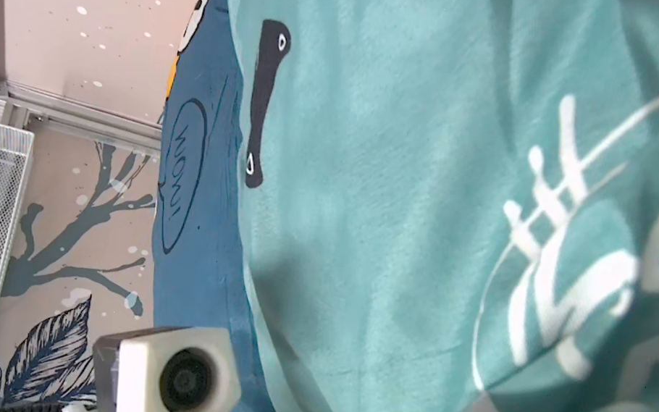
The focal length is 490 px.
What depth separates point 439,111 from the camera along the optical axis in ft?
0.447

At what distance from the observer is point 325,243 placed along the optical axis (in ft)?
0.607

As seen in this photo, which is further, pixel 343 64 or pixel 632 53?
pixel 343 64

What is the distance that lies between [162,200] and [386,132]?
0.460 m

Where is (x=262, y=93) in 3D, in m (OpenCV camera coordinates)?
(-0.030, -0.048, 0.243)

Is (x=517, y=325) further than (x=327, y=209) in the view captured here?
No

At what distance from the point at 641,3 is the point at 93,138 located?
1.007 m

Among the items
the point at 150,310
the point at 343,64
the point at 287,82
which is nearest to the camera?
the point at 343,64

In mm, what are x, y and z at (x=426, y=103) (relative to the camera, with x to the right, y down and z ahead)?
(28, -26, 142)

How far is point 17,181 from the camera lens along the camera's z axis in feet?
2.718

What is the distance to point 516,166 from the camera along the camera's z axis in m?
0.116

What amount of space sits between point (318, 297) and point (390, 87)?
0.078m

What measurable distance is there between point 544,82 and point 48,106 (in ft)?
3.197

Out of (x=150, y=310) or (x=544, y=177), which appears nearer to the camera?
(x=544, y=177)

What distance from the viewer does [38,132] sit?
0.927 metres

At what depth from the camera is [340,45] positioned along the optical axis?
184 millimetres

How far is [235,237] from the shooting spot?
42.8 centimetres

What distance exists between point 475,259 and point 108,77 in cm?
89.2

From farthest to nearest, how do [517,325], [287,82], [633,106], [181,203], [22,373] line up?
[22,373], [181,203], [287,82], [517,325], [633,106]

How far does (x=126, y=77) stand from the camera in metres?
0.892

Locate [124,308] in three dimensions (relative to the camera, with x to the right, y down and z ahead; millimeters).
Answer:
(-356, 172, 877)

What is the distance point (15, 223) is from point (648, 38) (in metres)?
0.903

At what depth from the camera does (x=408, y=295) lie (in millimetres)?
142
